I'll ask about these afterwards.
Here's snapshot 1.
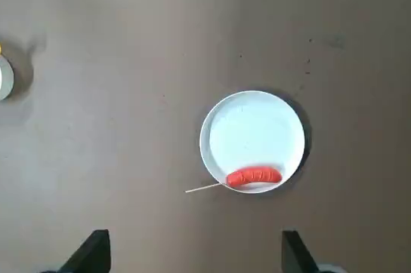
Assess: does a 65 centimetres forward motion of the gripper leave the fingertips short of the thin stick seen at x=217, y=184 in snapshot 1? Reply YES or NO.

NO

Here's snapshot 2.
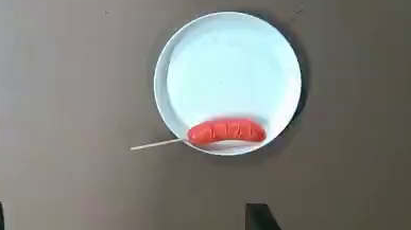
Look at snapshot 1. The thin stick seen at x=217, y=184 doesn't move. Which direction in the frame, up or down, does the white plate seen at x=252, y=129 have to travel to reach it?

down

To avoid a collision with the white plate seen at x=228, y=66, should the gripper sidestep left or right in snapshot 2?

left

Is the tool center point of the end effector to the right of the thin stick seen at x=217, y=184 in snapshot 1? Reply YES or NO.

NO

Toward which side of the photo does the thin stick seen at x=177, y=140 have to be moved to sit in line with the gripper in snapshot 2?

left

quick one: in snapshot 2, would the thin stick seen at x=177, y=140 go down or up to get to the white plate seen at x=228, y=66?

up

